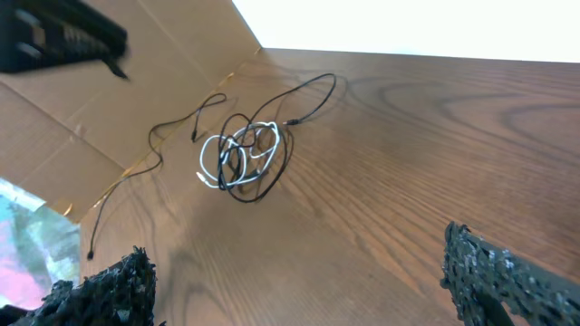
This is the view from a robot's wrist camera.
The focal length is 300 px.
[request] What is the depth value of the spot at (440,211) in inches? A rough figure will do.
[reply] about 13 inches
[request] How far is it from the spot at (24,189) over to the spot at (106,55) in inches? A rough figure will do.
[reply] about 32 inches
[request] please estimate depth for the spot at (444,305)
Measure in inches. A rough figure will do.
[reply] about 3 inches
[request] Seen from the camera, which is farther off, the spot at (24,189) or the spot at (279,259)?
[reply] the spot at (24,189)
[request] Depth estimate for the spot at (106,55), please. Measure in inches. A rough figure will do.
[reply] about 9 inches
